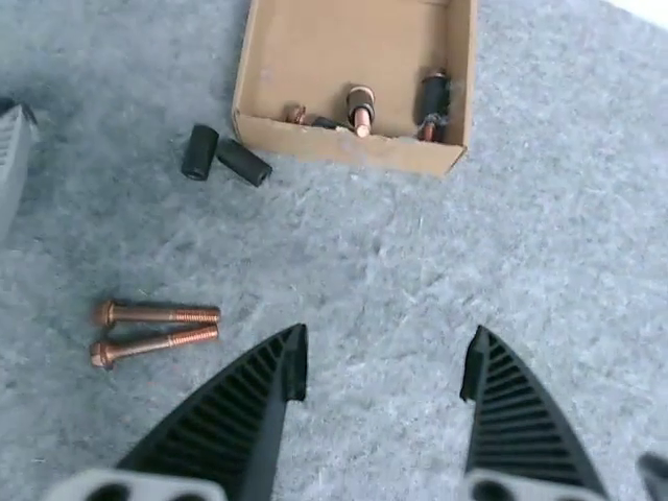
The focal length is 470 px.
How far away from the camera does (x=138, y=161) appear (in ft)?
1.074

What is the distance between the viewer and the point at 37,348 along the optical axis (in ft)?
0.958

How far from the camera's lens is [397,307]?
1.052ft

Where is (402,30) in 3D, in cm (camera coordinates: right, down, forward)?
(4.4, -17.5, 37.5)

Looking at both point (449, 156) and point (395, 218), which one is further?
point (395, 218)

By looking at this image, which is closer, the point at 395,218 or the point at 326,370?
the point at 326,370

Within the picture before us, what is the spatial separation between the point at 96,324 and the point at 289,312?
0.121 metres

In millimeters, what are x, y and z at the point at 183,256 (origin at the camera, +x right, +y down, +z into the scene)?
(-109, 3, 314)

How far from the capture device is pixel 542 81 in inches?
14.96

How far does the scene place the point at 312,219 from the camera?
330 millimetres

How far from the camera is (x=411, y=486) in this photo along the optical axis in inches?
11.56

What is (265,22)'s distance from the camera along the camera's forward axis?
33.6cm

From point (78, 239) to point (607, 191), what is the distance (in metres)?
0.381

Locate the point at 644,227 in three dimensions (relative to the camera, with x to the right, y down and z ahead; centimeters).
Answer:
(22.5, -1.8, 35.7)

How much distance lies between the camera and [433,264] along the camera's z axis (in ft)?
1.086

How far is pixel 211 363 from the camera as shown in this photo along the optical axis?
30.1 centimetres

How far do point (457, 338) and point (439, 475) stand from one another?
0.283 ft

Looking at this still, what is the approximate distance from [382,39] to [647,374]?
1.029 feet

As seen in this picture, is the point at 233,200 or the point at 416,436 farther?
the point at 233,200

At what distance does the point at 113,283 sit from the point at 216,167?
0.103 meters

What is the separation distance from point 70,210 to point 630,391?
15.68 inches
